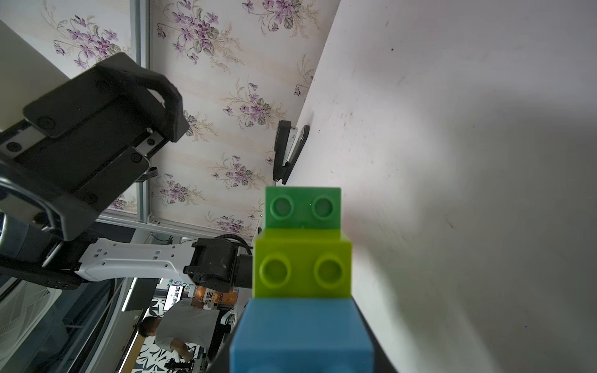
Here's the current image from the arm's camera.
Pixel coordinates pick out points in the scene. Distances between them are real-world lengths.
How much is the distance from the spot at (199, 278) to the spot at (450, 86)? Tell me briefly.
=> roughly 43.7 cm
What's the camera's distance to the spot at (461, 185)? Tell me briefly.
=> The depth is 10.9 cm.
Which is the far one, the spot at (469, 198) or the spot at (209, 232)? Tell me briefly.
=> I'd go with the spot at (209, 232).
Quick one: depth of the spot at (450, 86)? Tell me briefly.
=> 12.8 cm from the camera.
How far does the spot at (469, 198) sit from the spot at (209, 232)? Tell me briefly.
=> Roughly 83.2 cm.
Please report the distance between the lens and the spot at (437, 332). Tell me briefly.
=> About 10.3 cm from the camera.
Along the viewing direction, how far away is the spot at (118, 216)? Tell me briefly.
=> The depth is 69.3 cm.
